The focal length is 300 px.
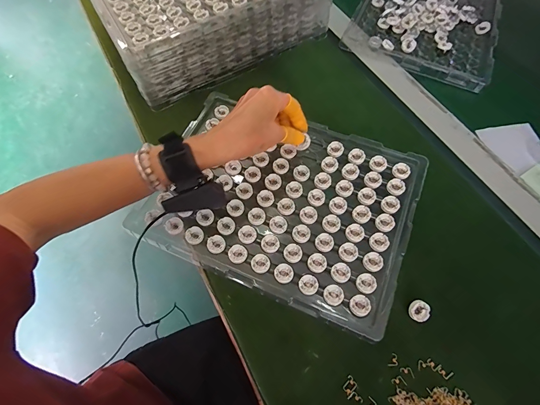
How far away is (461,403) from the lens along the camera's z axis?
1.006 feet

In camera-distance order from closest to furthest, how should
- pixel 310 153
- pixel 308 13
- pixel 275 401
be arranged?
pixel 275 401 < pixel 310 153 < pixel 308 13

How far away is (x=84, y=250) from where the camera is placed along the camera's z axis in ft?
3.747

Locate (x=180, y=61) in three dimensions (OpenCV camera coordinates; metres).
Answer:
(-0.135, -0.212, 0.451)

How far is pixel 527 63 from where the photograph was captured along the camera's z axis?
23.37 inches

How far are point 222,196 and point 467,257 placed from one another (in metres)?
0.306

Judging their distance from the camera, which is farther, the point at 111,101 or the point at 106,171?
the point at 111,101

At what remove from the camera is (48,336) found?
999 mm

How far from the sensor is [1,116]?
4.668ft

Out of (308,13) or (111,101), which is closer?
(308,13)

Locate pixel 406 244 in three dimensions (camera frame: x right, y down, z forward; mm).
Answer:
(168, 52, 370)

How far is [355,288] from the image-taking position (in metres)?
0.357

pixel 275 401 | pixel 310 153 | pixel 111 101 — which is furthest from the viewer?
pixel 111 101

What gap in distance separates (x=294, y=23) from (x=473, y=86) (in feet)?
1.042

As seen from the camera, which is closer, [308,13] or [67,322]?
[308,13]

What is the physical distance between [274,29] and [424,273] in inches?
17.13

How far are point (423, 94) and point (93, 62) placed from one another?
166.3 centimetres

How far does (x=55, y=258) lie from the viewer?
1.118 meters

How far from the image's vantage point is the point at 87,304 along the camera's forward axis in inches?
41.54

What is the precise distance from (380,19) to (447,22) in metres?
0.129

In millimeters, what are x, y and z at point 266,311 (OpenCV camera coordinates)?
(-4, 130, 357)

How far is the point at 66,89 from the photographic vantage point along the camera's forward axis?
1483mm

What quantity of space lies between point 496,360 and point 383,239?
17.4 centimetres
